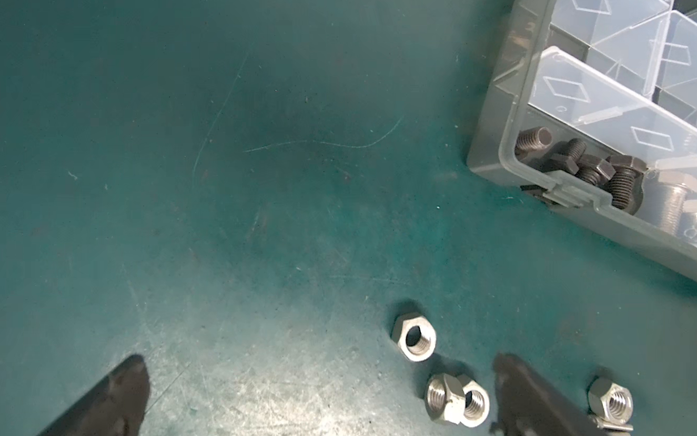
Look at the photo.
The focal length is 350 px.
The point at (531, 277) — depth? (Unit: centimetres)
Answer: Around 26.5 centimetres.
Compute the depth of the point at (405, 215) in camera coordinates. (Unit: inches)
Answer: Around 9.4 inches.
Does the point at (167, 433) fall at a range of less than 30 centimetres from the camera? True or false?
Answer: True.
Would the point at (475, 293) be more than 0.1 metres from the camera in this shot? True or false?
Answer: True.
